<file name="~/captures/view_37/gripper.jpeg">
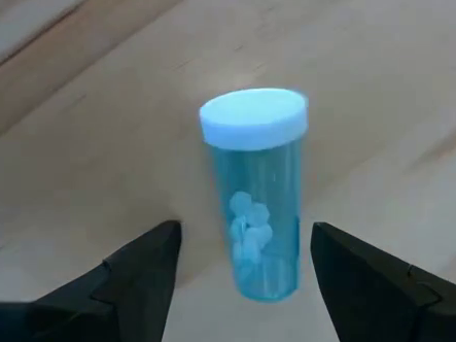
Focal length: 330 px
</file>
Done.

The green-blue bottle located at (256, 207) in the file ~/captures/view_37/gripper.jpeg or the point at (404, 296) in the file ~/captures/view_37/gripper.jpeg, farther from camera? green-blue bottle located at (256, 207) in the file ~/captures/view_37/gripper.jpeg
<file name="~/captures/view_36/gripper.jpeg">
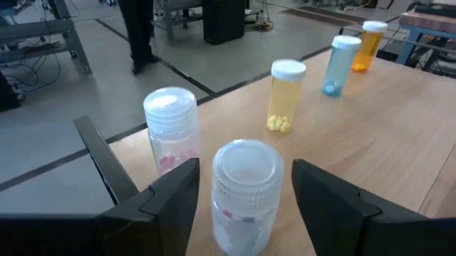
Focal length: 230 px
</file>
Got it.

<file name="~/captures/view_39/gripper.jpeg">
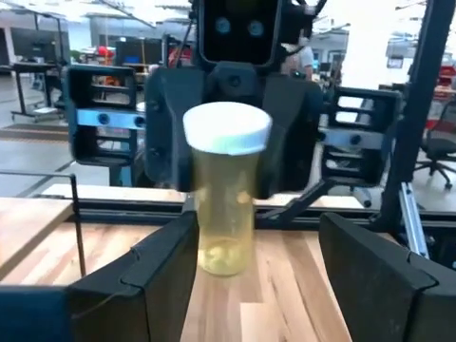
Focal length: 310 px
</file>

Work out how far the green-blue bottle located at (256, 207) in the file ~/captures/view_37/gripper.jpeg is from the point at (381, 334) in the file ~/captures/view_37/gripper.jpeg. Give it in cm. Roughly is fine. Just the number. 5
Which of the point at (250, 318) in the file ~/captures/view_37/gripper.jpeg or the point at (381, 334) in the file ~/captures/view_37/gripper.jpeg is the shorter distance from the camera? point at (381, 334) in the file ~/captures/view_37/gripper.jpeg
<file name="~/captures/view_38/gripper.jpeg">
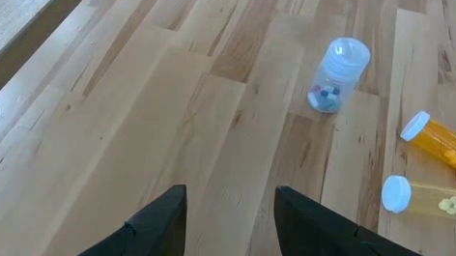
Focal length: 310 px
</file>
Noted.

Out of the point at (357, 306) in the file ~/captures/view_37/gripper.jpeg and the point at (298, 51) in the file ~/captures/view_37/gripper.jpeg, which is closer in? point at (357, 306) in the file ~/captures/view_37/gripper.jpeg
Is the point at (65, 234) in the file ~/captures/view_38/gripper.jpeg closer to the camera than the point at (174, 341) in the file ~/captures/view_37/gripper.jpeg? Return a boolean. false
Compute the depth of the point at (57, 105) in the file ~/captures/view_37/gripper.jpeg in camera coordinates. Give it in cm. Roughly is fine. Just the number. 9
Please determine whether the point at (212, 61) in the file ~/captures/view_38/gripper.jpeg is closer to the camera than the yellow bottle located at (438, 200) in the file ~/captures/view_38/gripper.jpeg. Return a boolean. false
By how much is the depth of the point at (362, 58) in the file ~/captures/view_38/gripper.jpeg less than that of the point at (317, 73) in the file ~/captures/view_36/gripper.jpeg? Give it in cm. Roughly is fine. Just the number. 6
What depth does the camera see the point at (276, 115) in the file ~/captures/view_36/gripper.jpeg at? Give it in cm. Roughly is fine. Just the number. 21
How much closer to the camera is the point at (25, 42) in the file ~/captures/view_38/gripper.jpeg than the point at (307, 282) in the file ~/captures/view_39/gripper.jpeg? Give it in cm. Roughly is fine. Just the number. 33
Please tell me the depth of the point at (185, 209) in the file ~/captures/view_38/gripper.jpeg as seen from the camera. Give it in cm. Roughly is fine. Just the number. 9
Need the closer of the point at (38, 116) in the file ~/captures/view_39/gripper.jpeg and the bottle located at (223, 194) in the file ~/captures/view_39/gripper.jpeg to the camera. bottle located at (223, 194) in the file ~/captures/view_39/gripper.jpeg
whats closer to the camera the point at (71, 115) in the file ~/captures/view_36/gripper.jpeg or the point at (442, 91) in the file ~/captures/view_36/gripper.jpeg point at (442, 91) in the file ~/captures/view_36/gripper.jpeg
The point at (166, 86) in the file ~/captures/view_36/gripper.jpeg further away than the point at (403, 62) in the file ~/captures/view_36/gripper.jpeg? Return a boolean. true
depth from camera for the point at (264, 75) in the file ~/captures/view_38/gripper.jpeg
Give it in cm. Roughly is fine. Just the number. 31
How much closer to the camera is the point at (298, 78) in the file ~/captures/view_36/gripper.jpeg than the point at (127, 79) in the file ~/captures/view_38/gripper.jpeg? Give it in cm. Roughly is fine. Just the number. 12
